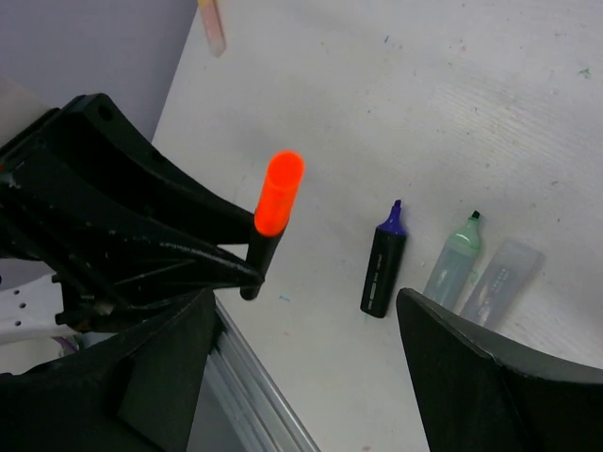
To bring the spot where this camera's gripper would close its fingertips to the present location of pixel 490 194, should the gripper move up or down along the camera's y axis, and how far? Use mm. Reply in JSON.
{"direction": "up", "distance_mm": 45}

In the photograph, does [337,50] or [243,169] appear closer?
[337,50]

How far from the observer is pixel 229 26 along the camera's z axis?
0.486m

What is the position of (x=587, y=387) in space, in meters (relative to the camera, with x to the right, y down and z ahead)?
(0.036, 0.020, 0.048)

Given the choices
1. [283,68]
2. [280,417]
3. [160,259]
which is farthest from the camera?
[283,68]

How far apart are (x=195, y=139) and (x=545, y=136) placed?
43.5cm

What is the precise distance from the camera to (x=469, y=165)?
27.3 cm

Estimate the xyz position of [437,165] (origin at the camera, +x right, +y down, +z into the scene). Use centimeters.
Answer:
(10.1, -5.2, 28.9)

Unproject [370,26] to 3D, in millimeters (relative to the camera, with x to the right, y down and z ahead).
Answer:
(56, -188, 337)

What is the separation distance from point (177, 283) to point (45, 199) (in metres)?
0.075

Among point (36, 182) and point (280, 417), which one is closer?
point (36, 182)

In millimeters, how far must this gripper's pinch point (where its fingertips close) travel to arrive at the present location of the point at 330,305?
214

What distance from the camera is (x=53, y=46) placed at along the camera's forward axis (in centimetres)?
50.5

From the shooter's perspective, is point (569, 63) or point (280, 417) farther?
point (280, 417)

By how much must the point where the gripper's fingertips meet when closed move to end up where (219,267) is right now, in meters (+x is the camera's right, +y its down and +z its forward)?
(-0.045, 0.001, 0.043)

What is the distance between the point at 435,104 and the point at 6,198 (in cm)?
28.1

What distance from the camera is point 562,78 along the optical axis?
9.29 inches

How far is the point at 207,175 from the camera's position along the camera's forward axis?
50.6 cm

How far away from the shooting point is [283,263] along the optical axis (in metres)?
0.400

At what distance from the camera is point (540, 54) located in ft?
0.803

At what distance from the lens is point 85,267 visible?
0.608 ft

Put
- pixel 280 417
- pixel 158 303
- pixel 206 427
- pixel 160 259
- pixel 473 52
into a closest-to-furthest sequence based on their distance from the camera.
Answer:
pixel 160 259, pixel 158 303, pixel 473 52, pixel 280 417, pixel 206 427

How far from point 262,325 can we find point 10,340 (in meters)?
0.257

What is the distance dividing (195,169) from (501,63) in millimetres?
402

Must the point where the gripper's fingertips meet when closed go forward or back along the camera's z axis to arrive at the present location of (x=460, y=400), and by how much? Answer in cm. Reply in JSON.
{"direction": "back", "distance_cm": 6.3}

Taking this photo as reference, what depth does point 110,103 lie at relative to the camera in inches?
7.59

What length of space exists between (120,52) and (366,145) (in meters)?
0.449
